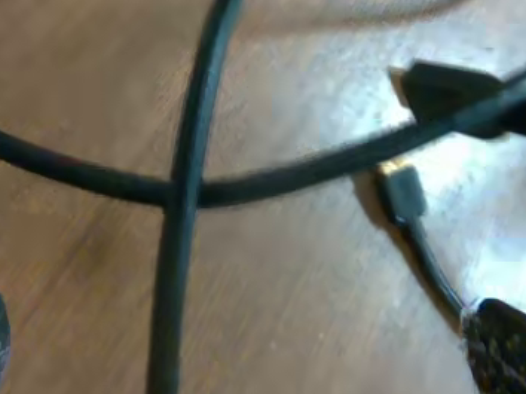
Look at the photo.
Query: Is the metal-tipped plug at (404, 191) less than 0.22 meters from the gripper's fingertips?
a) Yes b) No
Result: a)
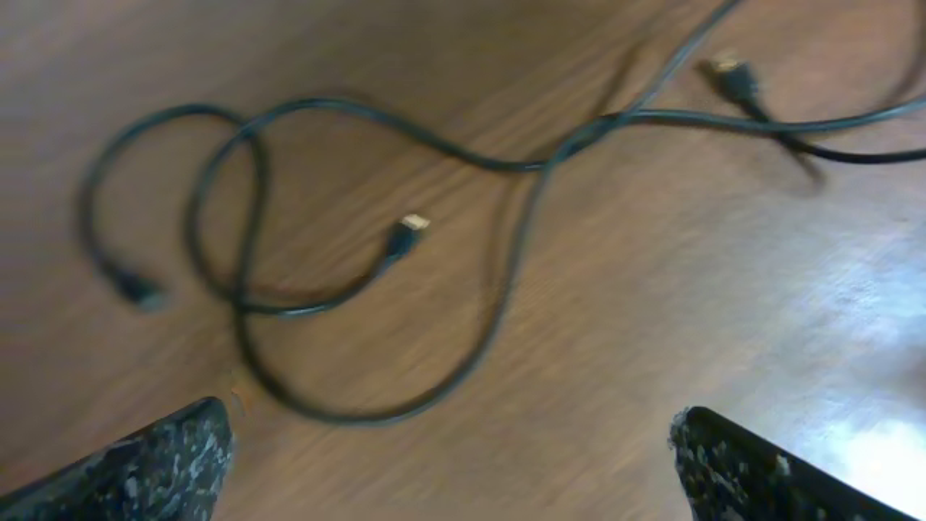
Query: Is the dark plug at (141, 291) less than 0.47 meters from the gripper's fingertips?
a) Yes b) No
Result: a)
